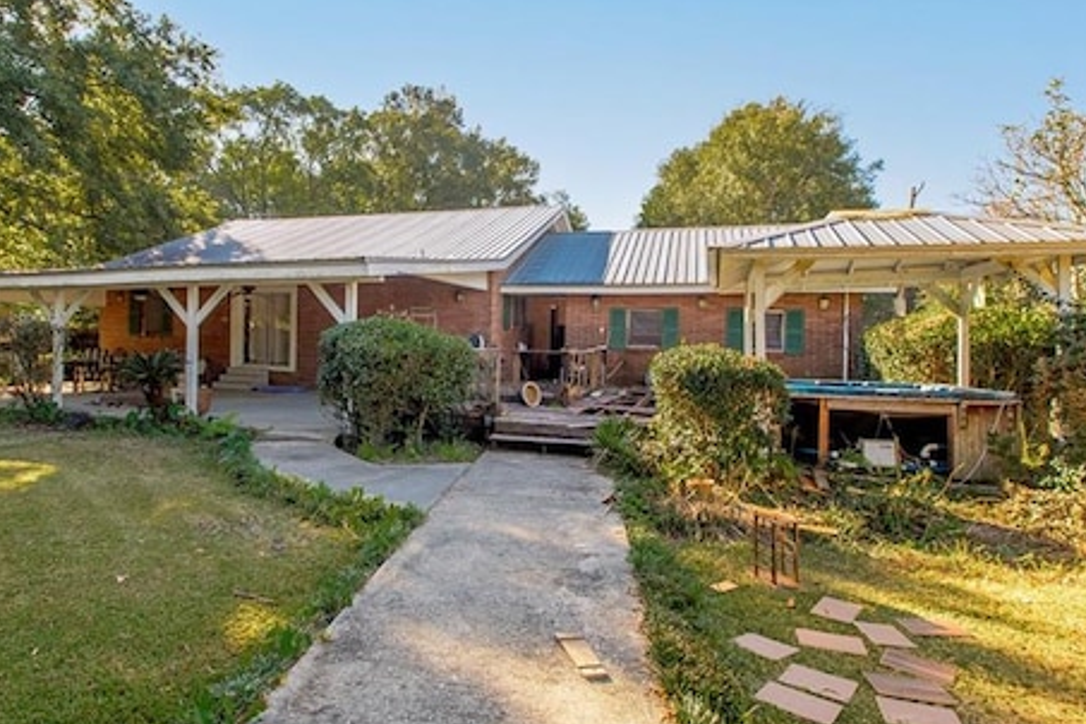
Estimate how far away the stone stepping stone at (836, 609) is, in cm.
419.9
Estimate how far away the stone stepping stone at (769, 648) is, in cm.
366.4
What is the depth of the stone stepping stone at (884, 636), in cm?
385.9
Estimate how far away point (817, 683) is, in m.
3.281
